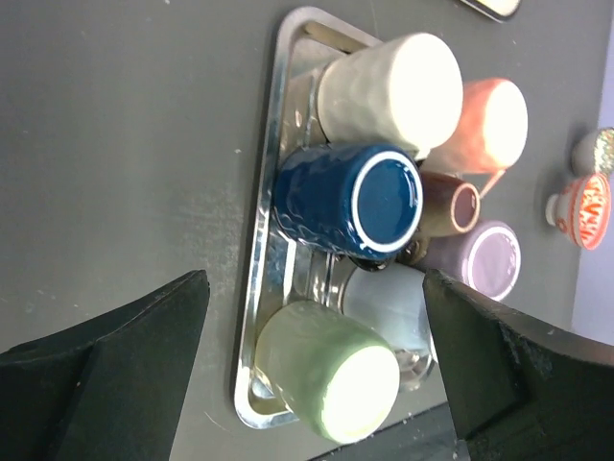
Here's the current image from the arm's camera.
The along-axis distance from the fingertips to the dimpled navy mug works out to 9 centimeters.
The TCP must translate sideways to align with the dimpled navy mug, by 2 centimeters right.
